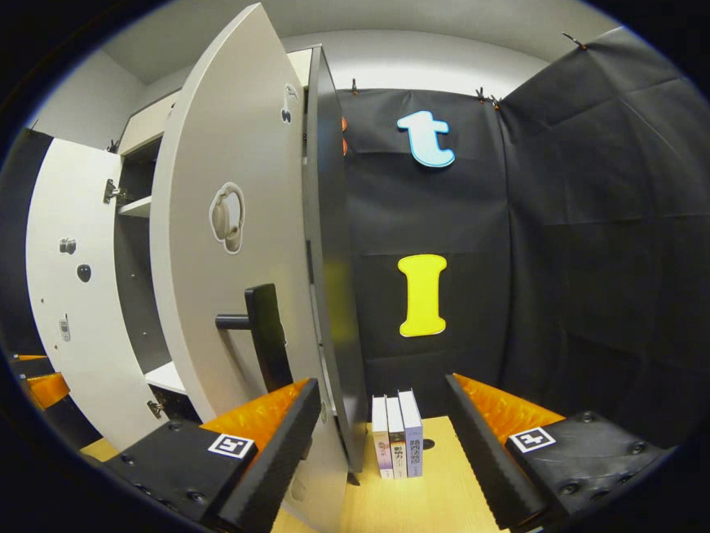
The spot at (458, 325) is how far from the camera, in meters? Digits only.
0.888
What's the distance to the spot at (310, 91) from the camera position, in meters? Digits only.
0.347
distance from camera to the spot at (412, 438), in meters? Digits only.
0.419
